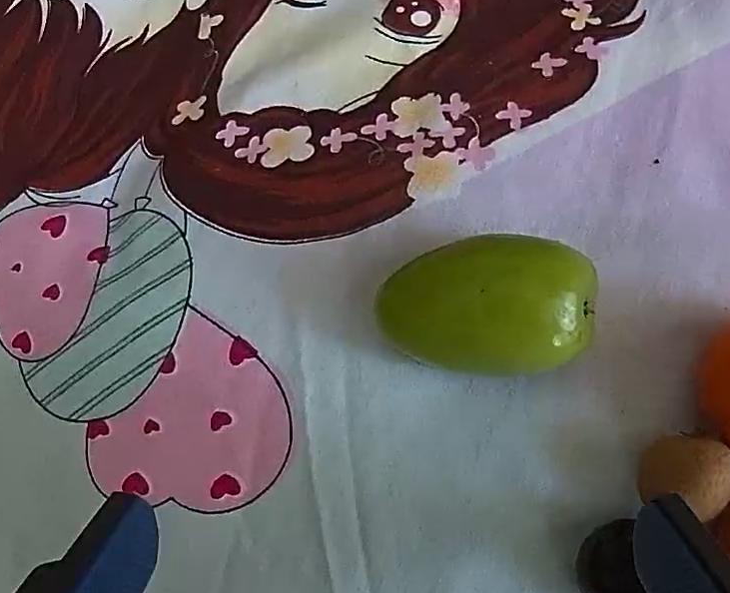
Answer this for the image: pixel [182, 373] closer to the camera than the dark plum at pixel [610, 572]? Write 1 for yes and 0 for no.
0
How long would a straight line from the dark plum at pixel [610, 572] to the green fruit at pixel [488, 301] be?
2.9 inches
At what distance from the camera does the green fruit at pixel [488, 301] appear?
5.5 inches
